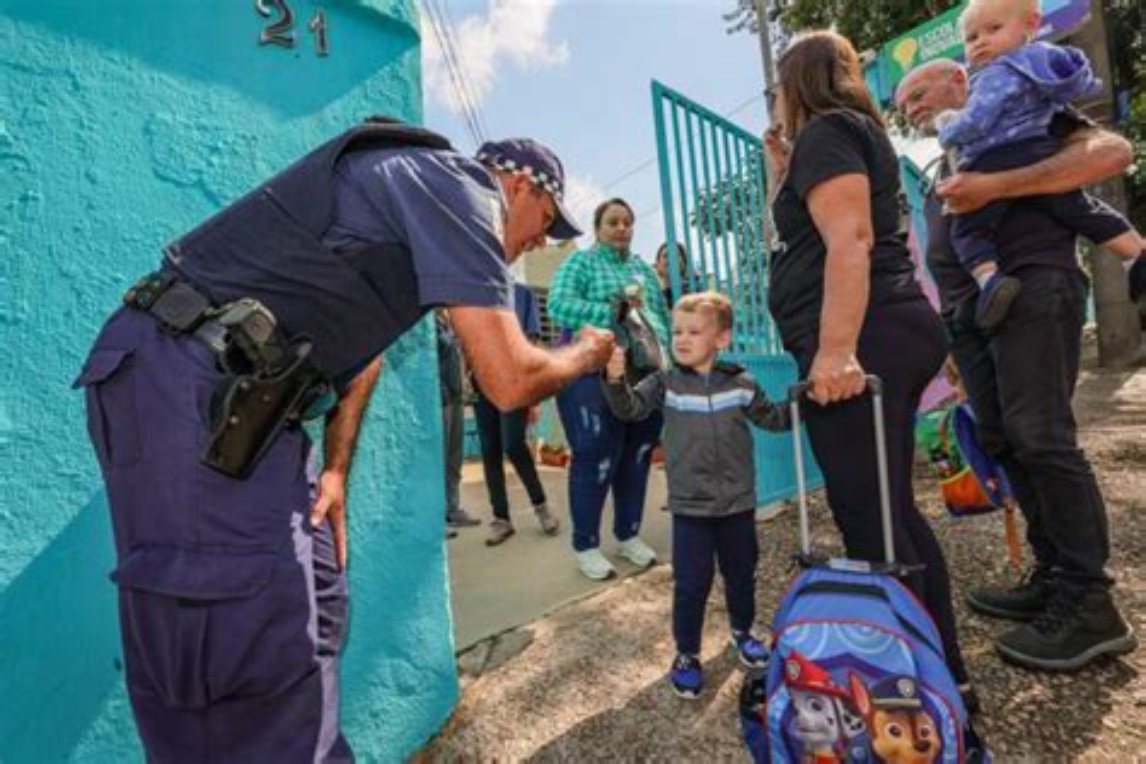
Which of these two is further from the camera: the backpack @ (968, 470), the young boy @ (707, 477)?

The backpack.

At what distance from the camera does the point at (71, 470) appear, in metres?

~1.30 m.

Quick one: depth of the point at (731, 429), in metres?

~1.94 m.

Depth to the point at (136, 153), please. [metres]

~1.36 m.

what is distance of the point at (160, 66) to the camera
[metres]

~1.37 m.

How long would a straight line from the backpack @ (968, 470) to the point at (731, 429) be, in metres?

~0.79 m.

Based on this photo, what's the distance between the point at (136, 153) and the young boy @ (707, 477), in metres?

~1.33 m.

